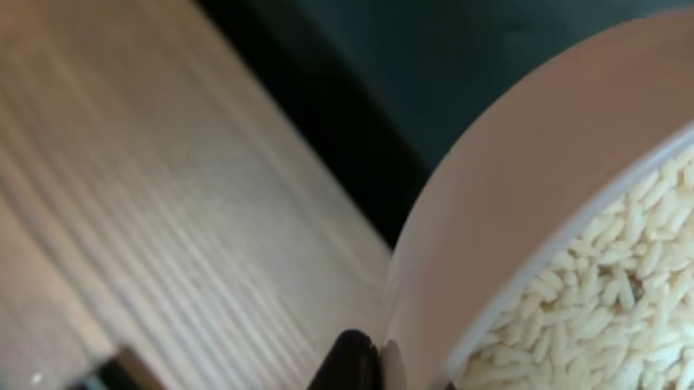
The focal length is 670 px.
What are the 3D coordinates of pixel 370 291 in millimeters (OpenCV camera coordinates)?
(12, 44, 318)

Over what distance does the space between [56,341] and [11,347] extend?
25 millimetres

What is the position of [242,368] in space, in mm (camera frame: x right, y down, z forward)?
(-50, 83, 337)

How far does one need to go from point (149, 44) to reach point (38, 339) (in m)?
0.16

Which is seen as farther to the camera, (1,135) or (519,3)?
(1,135)

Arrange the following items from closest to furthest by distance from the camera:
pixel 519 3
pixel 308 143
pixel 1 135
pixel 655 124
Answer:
pixel 655 124, pixel 519 3, pixel 308 143, pixel 1 135

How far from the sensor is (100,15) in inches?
12.08

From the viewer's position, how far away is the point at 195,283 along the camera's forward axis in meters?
0.33

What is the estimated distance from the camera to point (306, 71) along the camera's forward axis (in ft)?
0.97

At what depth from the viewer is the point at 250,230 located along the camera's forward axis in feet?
1.05

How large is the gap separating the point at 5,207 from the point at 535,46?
26.3cm

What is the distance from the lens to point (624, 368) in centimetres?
10.8

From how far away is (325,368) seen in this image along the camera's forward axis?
0.275ft

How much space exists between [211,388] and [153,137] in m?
0.13

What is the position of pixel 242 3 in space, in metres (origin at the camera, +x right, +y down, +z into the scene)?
(-0.046, -0.085, 0.294)

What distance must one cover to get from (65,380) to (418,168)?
20.8cm

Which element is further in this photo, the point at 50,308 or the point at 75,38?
the point at 50,308

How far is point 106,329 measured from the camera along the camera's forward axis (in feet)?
1.13

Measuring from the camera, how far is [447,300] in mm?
76

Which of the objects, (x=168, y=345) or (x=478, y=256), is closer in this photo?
(x=478, y=256)

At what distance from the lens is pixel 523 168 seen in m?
0.08

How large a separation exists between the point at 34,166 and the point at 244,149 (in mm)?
105

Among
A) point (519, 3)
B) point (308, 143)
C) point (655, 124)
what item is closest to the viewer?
point (655, 124)
